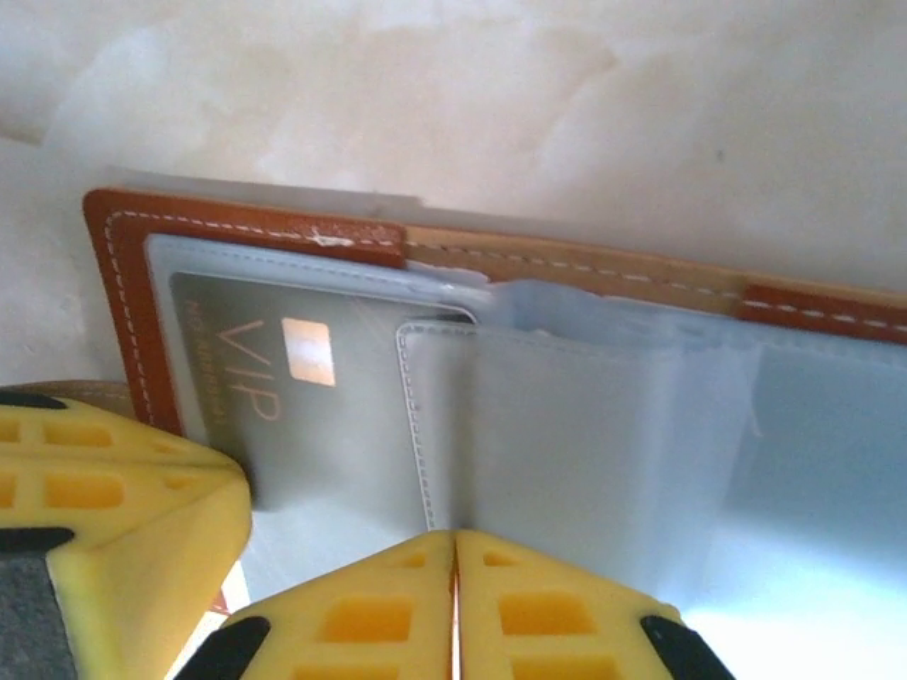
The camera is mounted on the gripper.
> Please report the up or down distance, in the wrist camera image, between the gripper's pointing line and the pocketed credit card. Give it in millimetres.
29 mm up
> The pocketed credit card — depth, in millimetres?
91 mm
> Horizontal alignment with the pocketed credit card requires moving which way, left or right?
left
